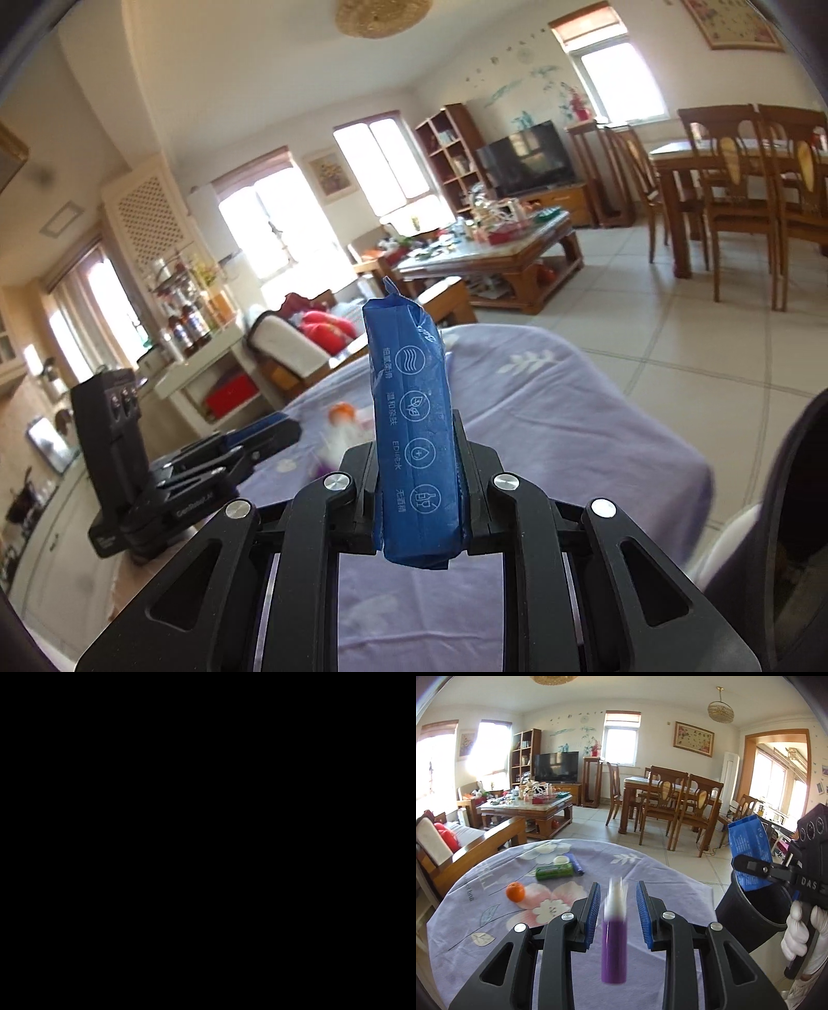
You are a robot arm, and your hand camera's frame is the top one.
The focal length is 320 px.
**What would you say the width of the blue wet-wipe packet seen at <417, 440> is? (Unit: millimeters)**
around 22 mm

